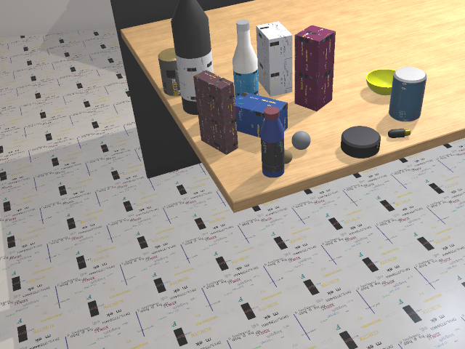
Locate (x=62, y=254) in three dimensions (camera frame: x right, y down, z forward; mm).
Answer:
(-604, 282, 1935)

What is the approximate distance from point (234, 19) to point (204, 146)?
749 millimetres

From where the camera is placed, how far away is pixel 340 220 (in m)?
1.98

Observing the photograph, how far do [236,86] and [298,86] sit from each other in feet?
0.51

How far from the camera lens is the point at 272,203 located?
6.799ft

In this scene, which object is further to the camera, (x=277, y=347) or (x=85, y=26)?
(x=85, y=26)

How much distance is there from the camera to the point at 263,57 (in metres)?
1.41

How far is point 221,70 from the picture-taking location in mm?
1570

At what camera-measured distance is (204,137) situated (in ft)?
4.17

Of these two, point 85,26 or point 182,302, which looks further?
point 85,26

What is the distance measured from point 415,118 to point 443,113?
0.264 ft

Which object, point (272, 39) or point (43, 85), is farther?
point (43, 85)

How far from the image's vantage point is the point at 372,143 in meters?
1.18

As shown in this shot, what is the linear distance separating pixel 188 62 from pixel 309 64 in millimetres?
286

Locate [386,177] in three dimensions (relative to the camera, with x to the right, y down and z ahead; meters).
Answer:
(0.608, 0.013, 2.150)

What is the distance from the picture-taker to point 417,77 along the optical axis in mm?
1237

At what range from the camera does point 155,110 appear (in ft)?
6.84
